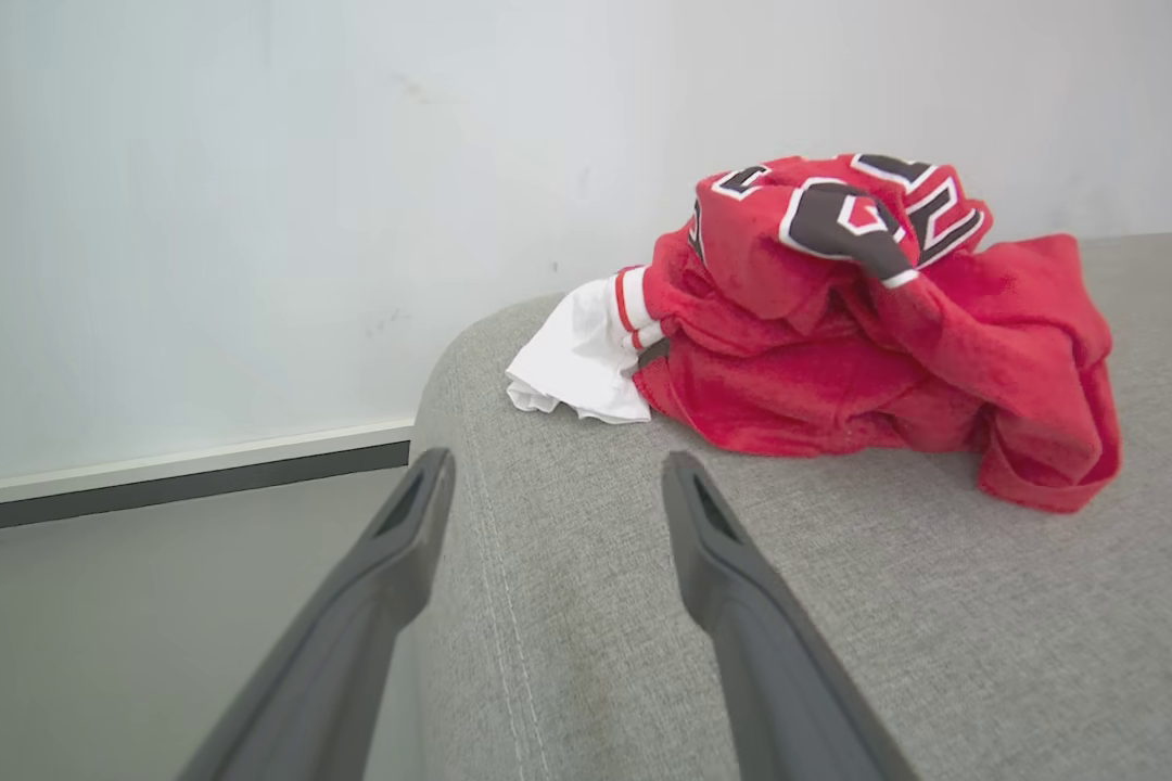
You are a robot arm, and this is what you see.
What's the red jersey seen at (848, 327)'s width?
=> About 9.3 cm
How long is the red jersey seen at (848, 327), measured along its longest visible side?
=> About 14.8 cm
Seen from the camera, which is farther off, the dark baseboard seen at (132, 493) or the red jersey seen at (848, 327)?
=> The dark baseboard
